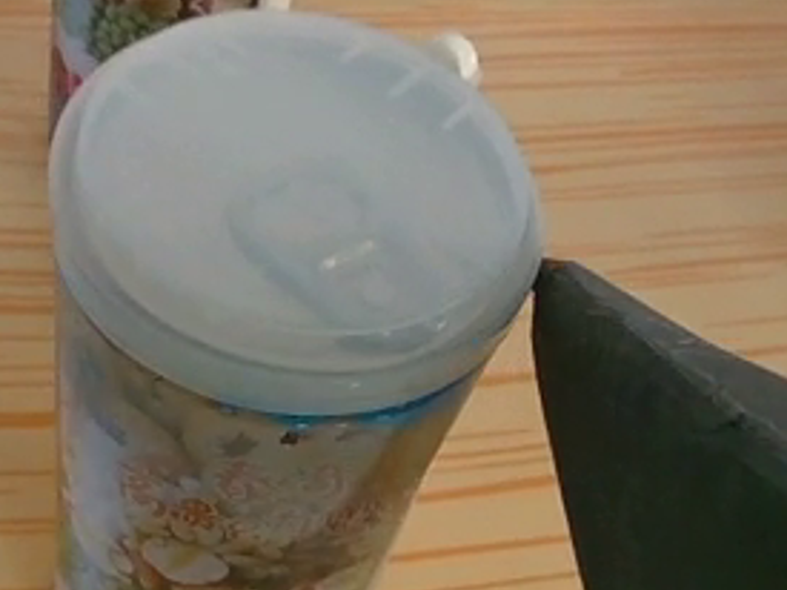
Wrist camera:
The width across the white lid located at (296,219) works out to 6.3 centimeters.
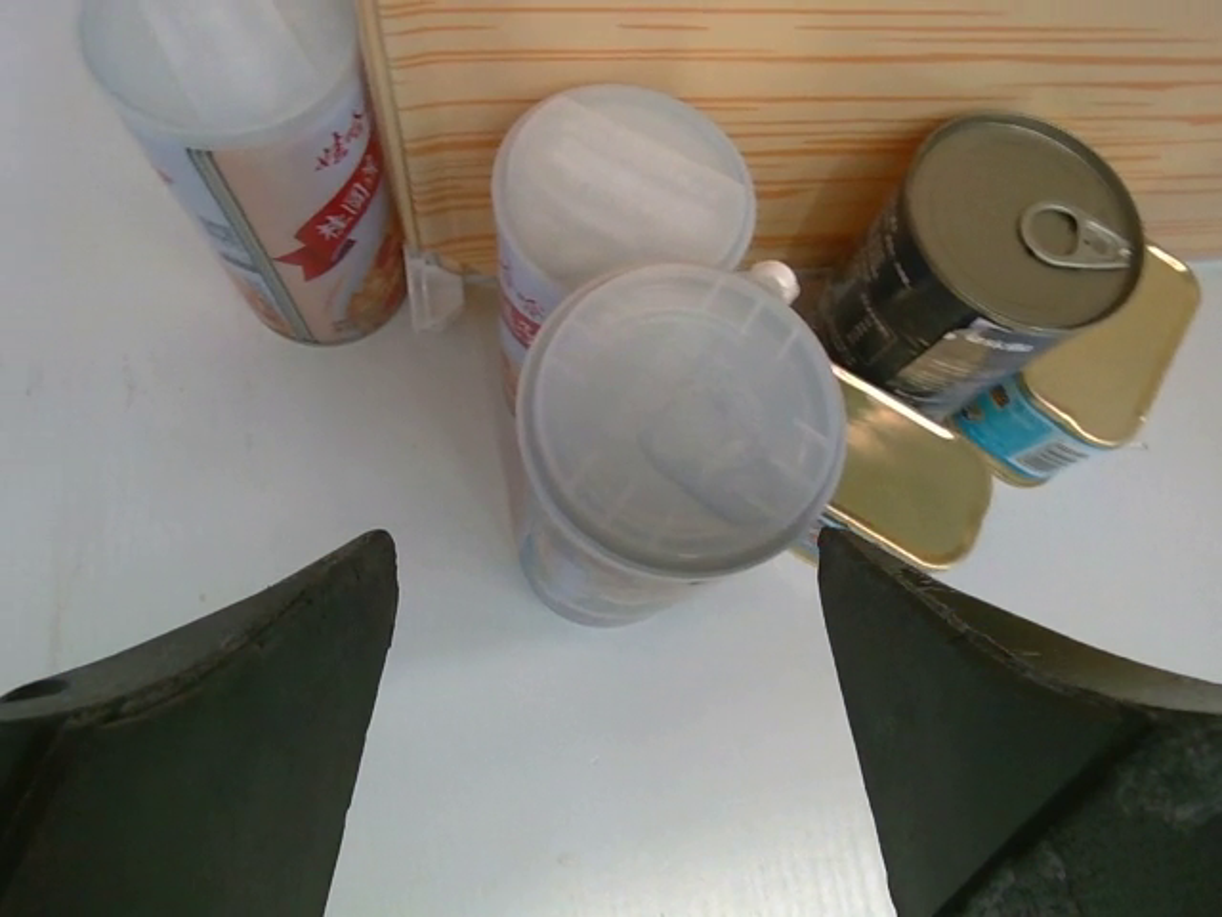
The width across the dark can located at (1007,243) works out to 6.3 centimeters.
